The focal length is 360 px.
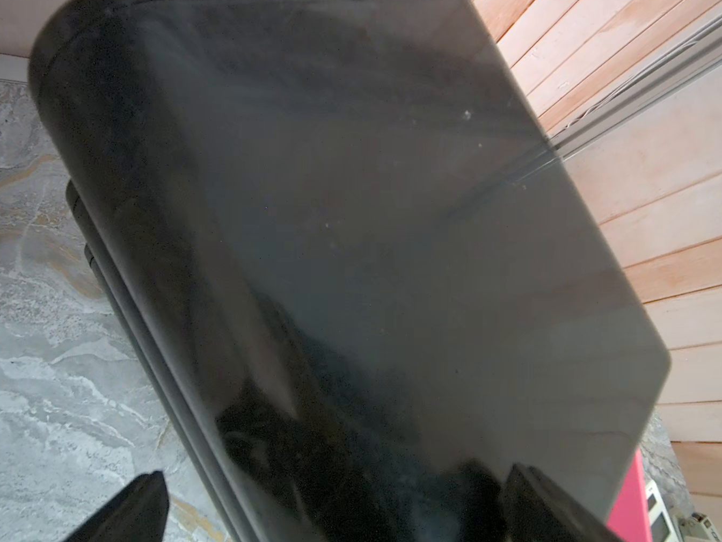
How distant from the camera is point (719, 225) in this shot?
19.63 inches

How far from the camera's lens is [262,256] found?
0.283ft

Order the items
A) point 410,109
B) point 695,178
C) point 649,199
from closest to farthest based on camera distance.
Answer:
point 410,109 < point 695,178 < point 649,199

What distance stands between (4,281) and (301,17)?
0.214 meters

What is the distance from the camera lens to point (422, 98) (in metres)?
0.147

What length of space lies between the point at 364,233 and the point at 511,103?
13.1 cm

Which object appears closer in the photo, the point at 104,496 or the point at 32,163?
the point at 104,496

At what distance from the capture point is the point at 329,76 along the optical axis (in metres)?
0.122

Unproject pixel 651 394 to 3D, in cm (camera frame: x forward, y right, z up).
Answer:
(17.1, 13.0, -5.2)

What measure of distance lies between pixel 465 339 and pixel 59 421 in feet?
0.723

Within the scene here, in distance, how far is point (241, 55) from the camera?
0.105m

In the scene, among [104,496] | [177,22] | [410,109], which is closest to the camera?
[177,22]

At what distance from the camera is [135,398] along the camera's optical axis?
20.9cm

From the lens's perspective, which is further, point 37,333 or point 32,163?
point 32,163

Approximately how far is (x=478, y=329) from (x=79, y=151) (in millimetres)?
123

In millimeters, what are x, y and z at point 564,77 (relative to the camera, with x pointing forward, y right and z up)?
(482, 258, 230)

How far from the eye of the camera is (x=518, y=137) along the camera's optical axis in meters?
0.182

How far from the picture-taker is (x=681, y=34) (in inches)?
18.57

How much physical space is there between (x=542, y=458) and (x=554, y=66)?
0.479 metres

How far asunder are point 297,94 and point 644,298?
2.103 ft

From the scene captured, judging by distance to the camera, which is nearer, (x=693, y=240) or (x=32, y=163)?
(x=32, y=163)

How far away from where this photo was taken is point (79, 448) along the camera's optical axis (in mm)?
189

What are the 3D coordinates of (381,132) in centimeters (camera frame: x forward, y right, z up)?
(12.7, 0.7, 4.5)
